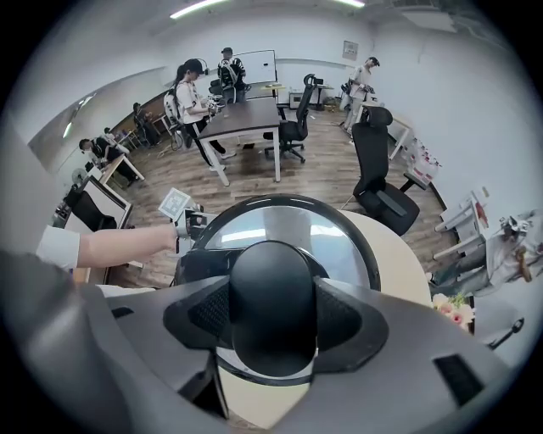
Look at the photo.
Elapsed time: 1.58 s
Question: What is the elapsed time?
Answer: 1.58 s

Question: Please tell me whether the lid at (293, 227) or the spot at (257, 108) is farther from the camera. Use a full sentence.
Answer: Given the lid at (293, 227) and the spot at (257, 108), the farther one from the lens is the spot at (257, 108).

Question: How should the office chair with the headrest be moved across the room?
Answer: Roll it gently by its backrest.

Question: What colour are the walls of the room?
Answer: The walls are white.

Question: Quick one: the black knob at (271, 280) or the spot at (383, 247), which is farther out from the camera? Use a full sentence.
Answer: Between the black knob at (271, 280) and the spot at (383, 247), the one that lies farther from the camera is the spot at (383, 247).

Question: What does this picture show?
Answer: It is a fisheye view of a room with several people, desks and office chairs, with a shiny round object with a black rim close to the camera.

